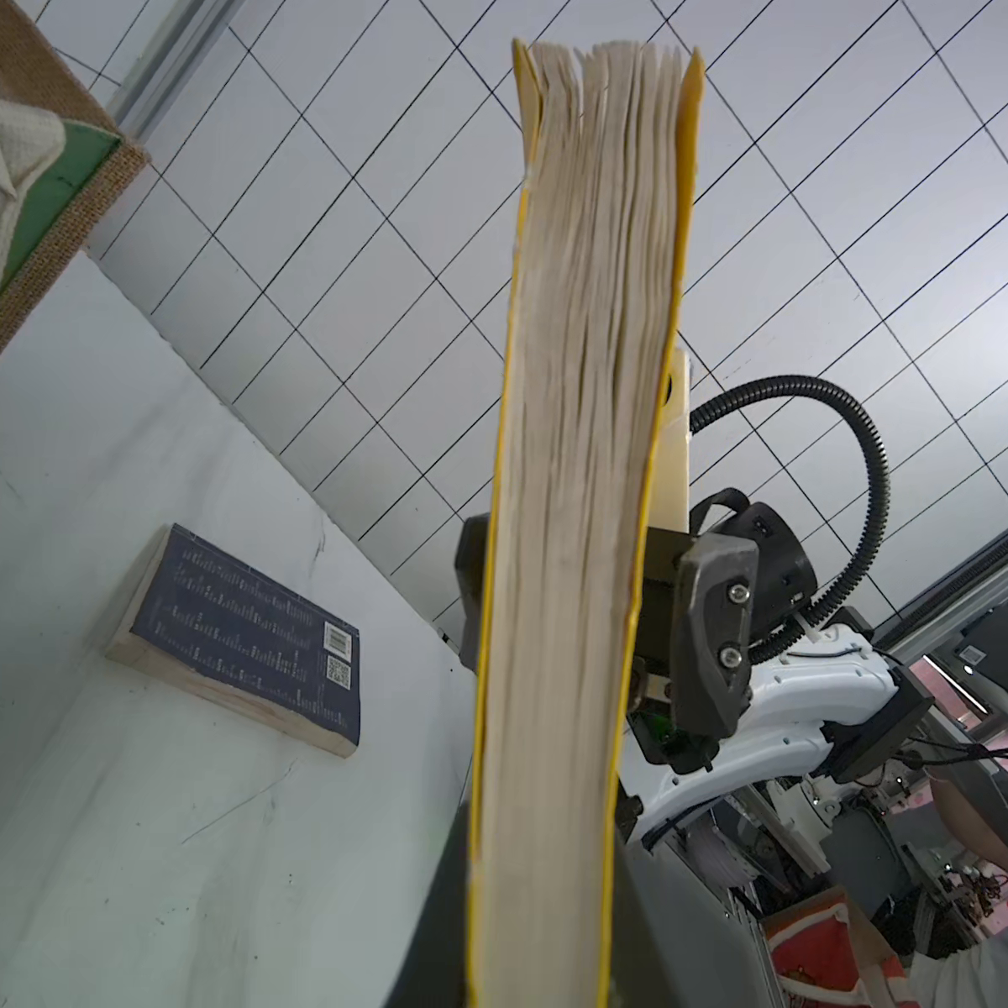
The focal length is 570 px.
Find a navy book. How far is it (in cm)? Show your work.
Pixel: (216, 627)
Endpoints: (139, 589), (358, 690)
Size in the image = √((358 − 139)² + (690 − 589)²) = 241 px
Physical size ≈ 18.4 cm
Depth = focal length × physical size ÷ size in the image = 570 × 18.4 ÷ 241 = 43.5 cm
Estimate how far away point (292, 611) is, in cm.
48.8
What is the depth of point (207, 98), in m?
0.64
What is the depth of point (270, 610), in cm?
46.8
